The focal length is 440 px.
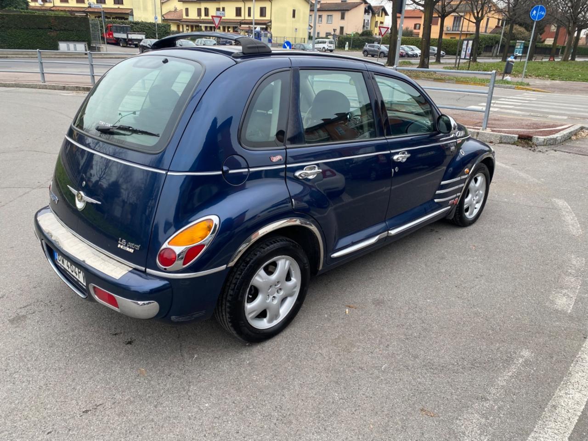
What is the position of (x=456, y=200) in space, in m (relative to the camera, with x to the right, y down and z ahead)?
(1.70, -0.20, 4.64)

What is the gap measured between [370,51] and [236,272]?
54336 millimetres

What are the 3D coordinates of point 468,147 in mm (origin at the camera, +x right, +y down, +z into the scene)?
(1824, -762, 4652)

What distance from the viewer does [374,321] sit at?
3254 millimetres

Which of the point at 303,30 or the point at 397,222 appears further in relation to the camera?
the point at 303,30

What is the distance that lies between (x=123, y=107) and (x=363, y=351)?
7.32ft

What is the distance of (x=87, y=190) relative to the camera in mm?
2719

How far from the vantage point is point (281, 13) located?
71562 mm

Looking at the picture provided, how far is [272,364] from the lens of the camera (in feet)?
9.11

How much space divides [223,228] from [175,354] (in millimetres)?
978

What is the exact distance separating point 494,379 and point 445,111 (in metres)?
11.0

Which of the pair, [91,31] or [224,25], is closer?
[91,31]

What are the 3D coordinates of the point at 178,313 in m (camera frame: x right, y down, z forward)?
(-0.65, 0.52, 2.49)

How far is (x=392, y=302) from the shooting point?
3512 millimetres

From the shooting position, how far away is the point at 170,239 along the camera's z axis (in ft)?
7.75

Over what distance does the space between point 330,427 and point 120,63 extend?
9.34ft

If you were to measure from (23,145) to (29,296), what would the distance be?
530 cm

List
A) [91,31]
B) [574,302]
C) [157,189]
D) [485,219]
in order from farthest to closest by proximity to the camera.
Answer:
1. [91,31]
2. [485,219]
3. [574,302]
4. [157,189]

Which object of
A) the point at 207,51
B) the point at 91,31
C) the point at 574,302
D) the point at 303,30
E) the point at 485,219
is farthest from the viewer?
the point at 303,30

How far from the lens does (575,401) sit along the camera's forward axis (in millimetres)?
2553

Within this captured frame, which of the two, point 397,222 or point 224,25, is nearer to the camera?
point 397,222

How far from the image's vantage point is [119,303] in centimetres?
243

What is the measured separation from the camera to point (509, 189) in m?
6.40
